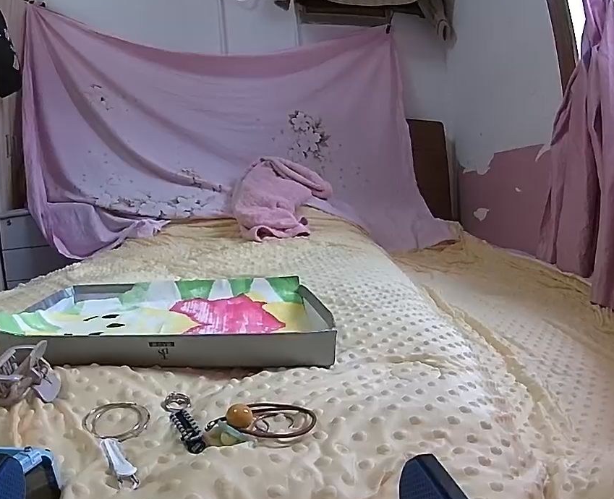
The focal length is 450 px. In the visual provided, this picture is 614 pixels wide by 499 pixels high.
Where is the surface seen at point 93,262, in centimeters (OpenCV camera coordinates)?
(-50.2, 1.9, 97.1)

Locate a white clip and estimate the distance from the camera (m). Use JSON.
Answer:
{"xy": [120, 466], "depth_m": 0.231}

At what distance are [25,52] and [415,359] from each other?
2056 mm

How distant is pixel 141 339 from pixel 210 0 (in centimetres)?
197.3

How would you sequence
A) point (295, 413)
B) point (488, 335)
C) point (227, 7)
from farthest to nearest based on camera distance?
point (227, 7) > point (488, 335) > point (295, 413)

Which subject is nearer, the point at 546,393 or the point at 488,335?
the point at 546,393

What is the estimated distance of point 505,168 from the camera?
5.111 feet

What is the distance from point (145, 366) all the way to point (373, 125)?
1.74 meters

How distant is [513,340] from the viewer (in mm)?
674

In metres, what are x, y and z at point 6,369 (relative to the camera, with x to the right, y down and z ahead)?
(-0.246, 0.093, 0.296)

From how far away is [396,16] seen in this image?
1.94 m

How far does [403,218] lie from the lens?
1.76 metres

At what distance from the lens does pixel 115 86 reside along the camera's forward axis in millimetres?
1748

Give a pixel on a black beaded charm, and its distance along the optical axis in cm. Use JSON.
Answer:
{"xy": [189, 427], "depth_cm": 28.2}

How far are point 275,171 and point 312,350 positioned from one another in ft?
4.33

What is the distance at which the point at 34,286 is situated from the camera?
0.66 metres

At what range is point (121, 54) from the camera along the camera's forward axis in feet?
5.81

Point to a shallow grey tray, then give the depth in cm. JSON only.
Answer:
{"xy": [176, 351], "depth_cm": 38.2}

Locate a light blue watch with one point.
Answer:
[32,480]

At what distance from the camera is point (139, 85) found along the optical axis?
1.77m

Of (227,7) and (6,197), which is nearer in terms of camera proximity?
(6,197)
